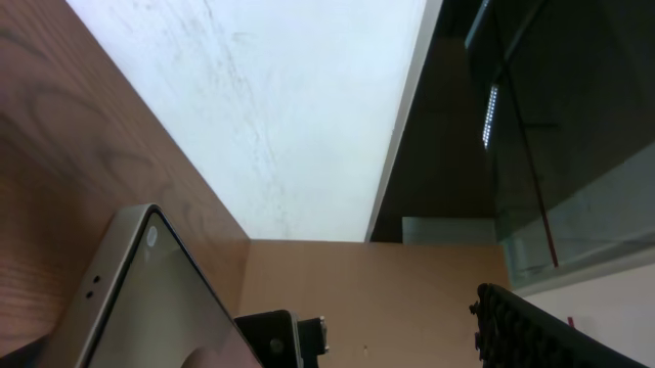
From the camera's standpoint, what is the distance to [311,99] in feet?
1.478

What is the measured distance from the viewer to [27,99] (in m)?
0.291

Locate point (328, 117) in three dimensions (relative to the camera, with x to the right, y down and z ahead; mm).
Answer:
(-3, -98, 485)

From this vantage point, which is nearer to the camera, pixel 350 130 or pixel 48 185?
pixel 48 185

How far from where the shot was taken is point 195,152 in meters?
0.598

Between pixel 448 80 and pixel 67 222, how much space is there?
124.3 cm

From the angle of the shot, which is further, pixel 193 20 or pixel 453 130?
pixel 453 130

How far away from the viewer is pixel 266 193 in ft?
2.463

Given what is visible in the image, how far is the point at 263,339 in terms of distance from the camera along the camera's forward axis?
7.90 inches

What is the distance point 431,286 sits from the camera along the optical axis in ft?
3.109

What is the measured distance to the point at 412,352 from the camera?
87.7 centimetres

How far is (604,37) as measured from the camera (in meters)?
1.352

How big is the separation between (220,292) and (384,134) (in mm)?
567

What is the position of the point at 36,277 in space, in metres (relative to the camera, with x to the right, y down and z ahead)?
(-0.275, 0.087, 0.308)

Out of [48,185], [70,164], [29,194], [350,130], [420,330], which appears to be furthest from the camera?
[420,330]

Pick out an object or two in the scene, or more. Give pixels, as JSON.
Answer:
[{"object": "slab", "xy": [142, 296]}]

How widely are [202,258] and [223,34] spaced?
48.3cm

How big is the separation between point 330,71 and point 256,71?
0.090 metres
